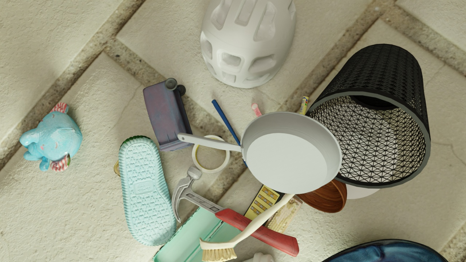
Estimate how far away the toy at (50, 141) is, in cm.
83.7
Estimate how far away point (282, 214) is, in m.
0.771
